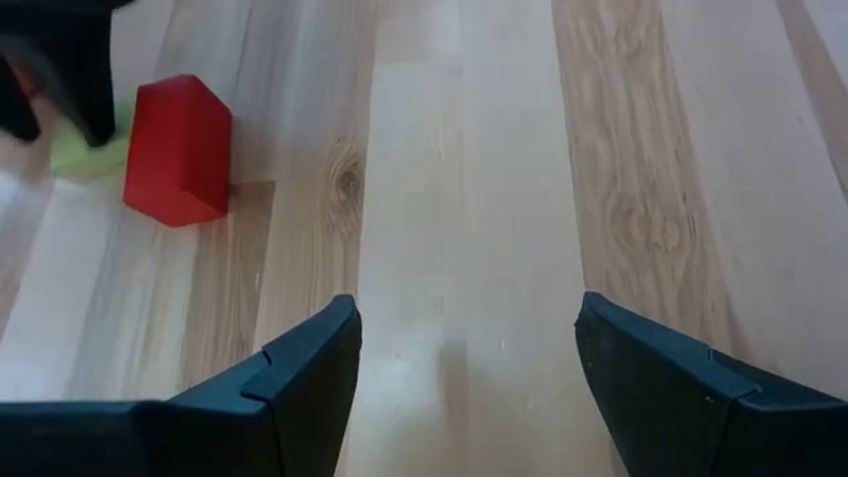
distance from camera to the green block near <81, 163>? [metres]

~0.216 m

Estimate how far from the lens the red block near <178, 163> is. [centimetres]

~17.7 cm

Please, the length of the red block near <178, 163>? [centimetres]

~6.7 cm

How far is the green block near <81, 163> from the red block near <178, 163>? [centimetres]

~8.3 cm

